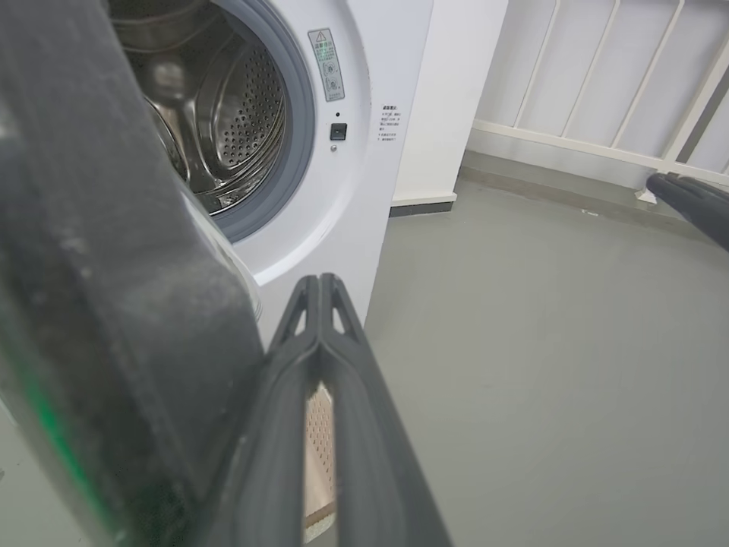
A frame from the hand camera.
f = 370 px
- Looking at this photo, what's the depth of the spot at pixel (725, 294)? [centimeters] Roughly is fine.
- The depth is 128 centimeters.
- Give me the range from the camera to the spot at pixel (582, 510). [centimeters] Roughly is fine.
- It's roughly 63 centimeters from the lens.
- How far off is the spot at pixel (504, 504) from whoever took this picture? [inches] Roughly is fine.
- About 25 inches from the camera.
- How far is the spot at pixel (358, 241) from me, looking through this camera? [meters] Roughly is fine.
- 0.60 meters or so.
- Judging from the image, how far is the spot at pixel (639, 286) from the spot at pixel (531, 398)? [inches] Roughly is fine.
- Roughly 28 inches.
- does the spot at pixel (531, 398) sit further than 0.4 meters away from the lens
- Yes
